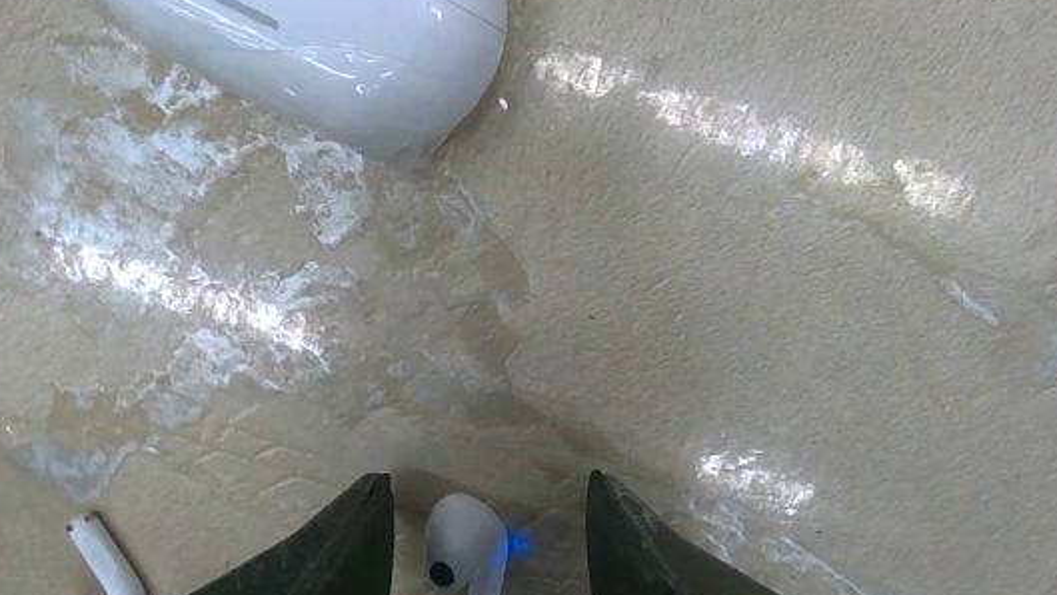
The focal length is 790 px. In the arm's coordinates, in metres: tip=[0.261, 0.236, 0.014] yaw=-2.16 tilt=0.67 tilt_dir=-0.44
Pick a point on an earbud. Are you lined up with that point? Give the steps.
Earbud: at (464, 530)
Where the gripper would land, going straight down: (490, 485)
Gap right in the picture ≈ -0.004 m
Gap up in the picture ≈ -0.006 m
Picture right, in the arm's axes = (cos(yaw), sin(yaw)) = (cos(-2.16), sin(-2.16)) = (-0.556, -0.831)
Picture up, in the arm's axes = (-sin(yaw), cos(yaw)) = (0.831, -0.556)
Move = gap right · picture right + gap up · picture up = -0.004 · (-0.556, -0.831) + (-0.006) · (0.831, -0.556) = (-0.003, 0.007) m
New position = tip + move = (0.261, 0.236) + (-0.003, 0.007) = (0.258, 0.243) m
Length of the move = √((-0.003)² + 0.007²) = 0.008 m
Lined up (within 0.02 m)? 0.008 < 0.02, so yes
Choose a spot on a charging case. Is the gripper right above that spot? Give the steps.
Charging case: at (348, 16)
Where the gripper would land, going straight down: (490, 485)
Gap right in the picture ≈ -0.016 m
Gap up in the picture ≈ 0.078 m
Picture right, in the arm's axes = (cos(yaw), sin(yaw)) = (cos(-2.16), sin(-2.16)) = (-0.556, -0.831)
Picture up, in the arm's axes = (-sin(yaw), cos(yaw)) = (0.831, -0.556)
Move = gap right · picture right + gap up · picture up = -0.016 · (-0.556, -0.831) + 0.078 · (0.831, -0.556) = (0.074, -0.030) m
New position = tip + move = (0.261, 0.236) + (0.074, -0.030) = (0.335, 0.206) m
Length of the move = √(0.074² + (-0.030)²) = 0.080 m
Lined up (within 0.02 m)? 0.080 ≥ 0.02, so no
